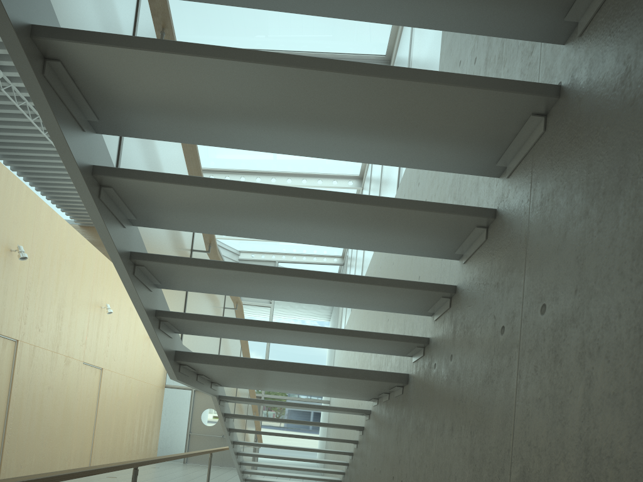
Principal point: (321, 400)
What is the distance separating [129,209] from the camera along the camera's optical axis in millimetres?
2263

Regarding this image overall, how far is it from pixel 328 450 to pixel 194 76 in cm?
537

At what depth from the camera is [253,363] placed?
135 inches

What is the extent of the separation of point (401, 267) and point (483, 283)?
223 centimetres

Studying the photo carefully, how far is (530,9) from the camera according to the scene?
1.43m

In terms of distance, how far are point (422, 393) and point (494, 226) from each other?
45.3 inches

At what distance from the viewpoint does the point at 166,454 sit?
15.0m

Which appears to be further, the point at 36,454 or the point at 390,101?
the point at 36,454

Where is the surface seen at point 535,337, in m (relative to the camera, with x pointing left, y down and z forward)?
(-0.62, -0.18, 1.54)

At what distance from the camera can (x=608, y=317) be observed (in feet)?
3.83

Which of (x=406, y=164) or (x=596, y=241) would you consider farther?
(x=406, y=164)

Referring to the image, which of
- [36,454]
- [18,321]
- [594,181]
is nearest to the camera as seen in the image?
[594,181]

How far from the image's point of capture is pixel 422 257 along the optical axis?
3398 millimetres

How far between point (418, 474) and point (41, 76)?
2326 millimetres

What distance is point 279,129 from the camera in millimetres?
1835

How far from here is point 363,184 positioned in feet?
33.7

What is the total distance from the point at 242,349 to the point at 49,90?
17.1ft

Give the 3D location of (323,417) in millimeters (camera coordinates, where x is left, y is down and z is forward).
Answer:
(-45, 470, 15259)

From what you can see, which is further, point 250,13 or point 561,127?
point 250,13

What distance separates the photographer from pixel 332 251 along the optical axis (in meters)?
15.2

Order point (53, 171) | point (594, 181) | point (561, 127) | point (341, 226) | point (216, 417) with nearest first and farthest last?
point (594, 181) < point (561, 127) < point (341, 226) < point (53, 171) < point (216, 417)

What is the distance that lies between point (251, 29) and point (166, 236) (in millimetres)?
5017

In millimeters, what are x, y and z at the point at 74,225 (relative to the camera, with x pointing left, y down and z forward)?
(5737, -4065, 12386)
